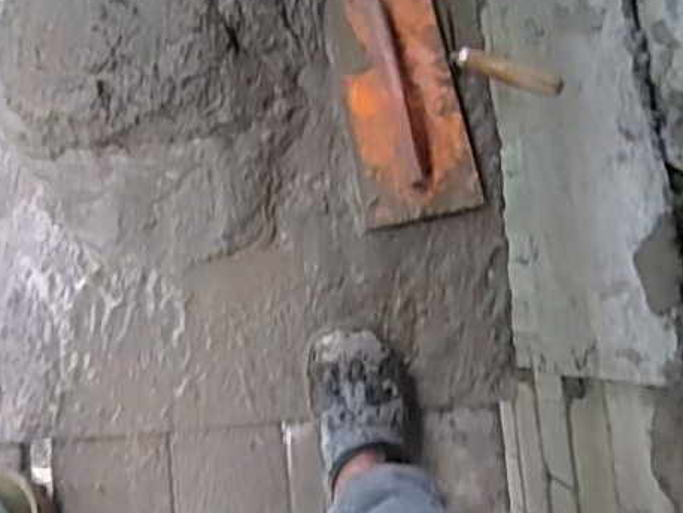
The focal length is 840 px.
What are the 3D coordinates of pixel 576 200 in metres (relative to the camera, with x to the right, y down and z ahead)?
(0.427, -0.102, 1.506)

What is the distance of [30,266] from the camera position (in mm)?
1124

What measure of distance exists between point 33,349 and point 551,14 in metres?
1.064

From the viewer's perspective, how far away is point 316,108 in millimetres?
1177

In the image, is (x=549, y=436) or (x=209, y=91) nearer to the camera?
(x=209, y=91)

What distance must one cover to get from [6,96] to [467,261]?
659 mm

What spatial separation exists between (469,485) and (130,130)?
2.168 feet

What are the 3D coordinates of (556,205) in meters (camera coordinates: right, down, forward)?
(0.417, -0.100, 1.606)

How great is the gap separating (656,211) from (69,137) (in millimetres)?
805

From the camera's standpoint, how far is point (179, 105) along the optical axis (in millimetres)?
1098

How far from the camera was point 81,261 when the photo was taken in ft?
3.715

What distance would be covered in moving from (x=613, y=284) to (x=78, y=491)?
85.5 centimetres

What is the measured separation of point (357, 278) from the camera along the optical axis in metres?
1.157

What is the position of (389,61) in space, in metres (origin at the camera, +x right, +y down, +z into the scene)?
(0.068, -0.271, 1.157)

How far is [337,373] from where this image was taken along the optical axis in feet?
3.524

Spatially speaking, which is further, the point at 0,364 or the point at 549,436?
the point at 549,436

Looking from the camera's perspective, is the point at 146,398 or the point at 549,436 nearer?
the point at 146,398

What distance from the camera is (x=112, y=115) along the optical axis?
109.4cm

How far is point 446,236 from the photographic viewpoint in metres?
1.163

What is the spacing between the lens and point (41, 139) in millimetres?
1119

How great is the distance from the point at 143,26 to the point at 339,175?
32.3 cm
